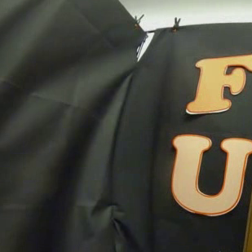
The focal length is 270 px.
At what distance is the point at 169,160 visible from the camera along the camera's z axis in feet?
3.17

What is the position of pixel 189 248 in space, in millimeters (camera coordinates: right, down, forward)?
(198, 490, 824)

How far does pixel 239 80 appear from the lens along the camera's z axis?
3.003ft

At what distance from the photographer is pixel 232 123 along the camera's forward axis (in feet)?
2.84

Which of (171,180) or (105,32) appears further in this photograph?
(105,32)

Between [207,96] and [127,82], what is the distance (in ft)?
1.23

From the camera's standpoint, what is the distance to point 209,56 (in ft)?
3.42

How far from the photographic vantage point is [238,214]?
29.50 inches

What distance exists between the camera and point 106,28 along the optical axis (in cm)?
105.8

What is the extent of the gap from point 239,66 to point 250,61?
0.05 meters

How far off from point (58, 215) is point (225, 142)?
0.64 meters

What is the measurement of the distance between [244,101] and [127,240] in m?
0.74

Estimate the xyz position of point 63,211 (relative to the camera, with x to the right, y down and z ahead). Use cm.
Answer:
(-23.9, 29.0, 84.9)

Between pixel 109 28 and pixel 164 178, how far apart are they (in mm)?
746

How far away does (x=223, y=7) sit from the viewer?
115.3 centimetres

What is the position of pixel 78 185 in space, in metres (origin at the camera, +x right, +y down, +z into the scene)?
(-0.180, 0.215, 0.917)

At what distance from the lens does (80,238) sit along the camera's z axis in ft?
2.81

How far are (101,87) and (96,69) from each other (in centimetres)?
8.6

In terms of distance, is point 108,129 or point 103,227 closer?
point 103,227

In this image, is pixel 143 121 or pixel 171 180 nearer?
pixel 171 180

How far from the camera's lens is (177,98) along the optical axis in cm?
104.3
